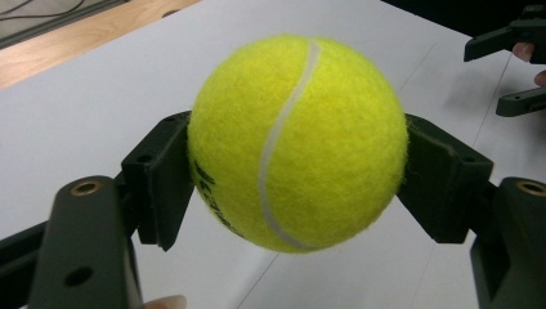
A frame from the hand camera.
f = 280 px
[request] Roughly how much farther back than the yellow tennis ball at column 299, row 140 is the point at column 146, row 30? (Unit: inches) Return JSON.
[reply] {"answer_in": 11.4}
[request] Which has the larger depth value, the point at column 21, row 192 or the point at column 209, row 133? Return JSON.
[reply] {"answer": "point at column 21, row 192"}
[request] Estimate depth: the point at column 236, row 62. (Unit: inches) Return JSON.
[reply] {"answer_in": 2.6}
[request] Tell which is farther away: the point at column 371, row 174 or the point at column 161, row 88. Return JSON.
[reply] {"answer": "point at column 161, row 88"}
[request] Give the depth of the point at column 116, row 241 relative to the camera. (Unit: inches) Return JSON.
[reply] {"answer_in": 2.2}
